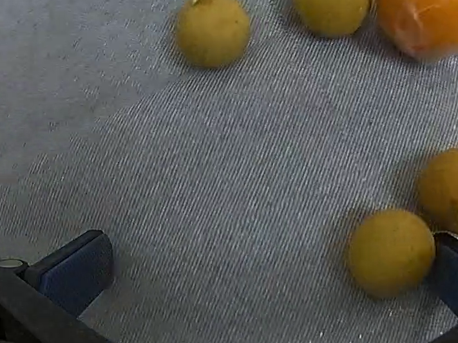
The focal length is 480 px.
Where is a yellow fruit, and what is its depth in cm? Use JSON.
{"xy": [390, 251], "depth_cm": 12.7}
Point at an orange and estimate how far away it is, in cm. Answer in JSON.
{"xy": [430, 2], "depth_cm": 13.8}
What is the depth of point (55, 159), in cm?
15.3
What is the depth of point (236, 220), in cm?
14.6
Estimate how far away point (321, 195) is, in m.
0.148
